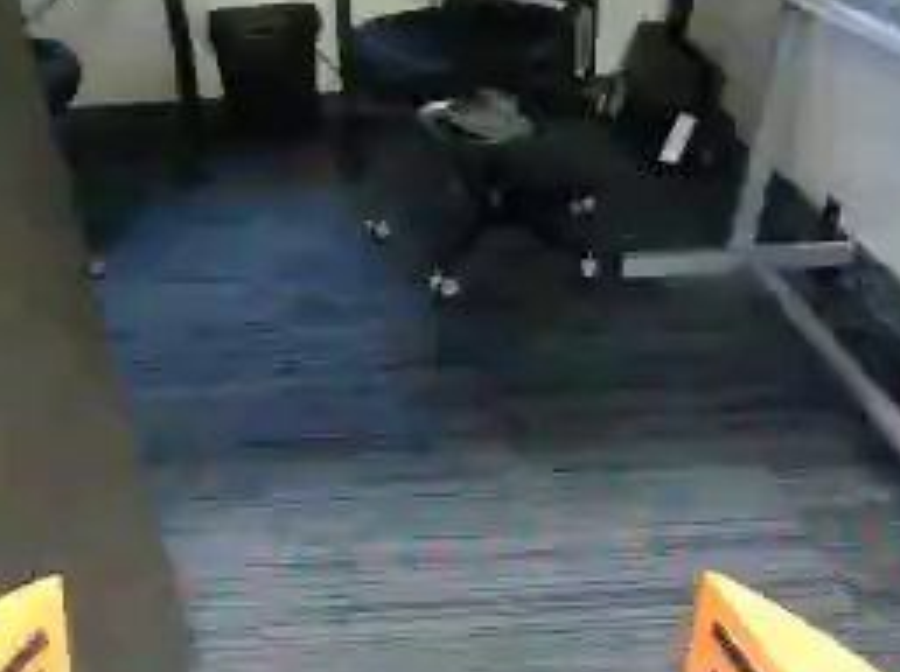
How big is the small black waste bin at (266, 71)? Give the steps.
True size ≈ 30.3 cm
Edges: (222, 71), (313, 71)
Size in pixels = 313 − 222 = 91 px
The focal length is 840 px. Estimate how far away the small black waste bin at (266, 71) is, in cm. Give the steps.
Depth = focal length × true size ÷ size in pixels = 840 × 30.3 ÷ 91 = 279.7 cm
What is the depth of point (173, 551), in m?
1.411
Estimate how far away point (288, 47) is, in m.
2.748
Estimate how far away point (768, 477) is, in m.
1.480
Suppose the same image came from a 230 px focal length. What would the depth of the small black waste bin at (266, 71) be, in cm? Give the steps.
Depth = focal length × true size ÷ size in pixels = 230 × 30.3 ÷ 91 = 76.6 cm
